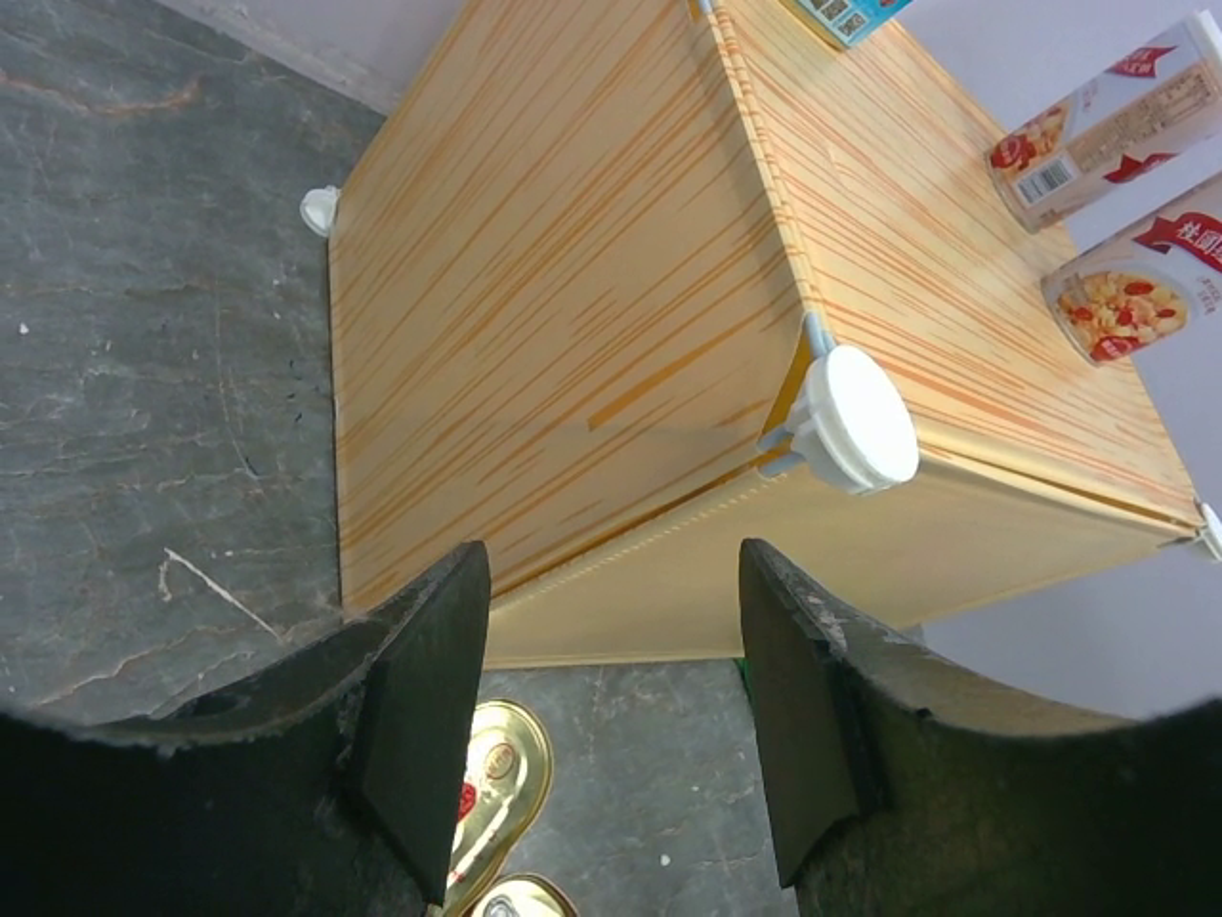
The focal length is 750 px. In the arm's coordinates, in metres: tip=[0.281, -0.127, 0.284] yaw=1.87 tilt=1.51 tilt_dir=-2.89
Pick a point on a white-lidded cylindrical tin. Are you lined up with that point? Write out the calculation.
White-lidded cylindrical tin: at (1127, 123)
Spot straight below the gripper: (197, 779)
Error right in the picture: about 0.285 m
Error up in the picture: about 0.323 m
Picture right, in the arm's axes = (cos(yaw), sin(yaw)) = (cos(1.87), sin(1.87)) = (-0.295, 0.956)
Picture up, in the arm's axes = (-sin(yaw), cos(yaw)) = (-0.956, -0.295)
Move = error right * picture right + error up * picture up = 0.285 * (-0.295, 0.956) + 0.323 * (-0.956, -0.295) = (-0.393, 0.177) m
Goal = tip + move = (0.281, -0.127) + (-0.393, 0.177) = (-0.112, 0.050) m
Length of the move = sqrt((-0.393)^2 + 0.177^2) = 0.431 m
Lined up (within 0.02 m)? 0.431 >= 0.02, so no
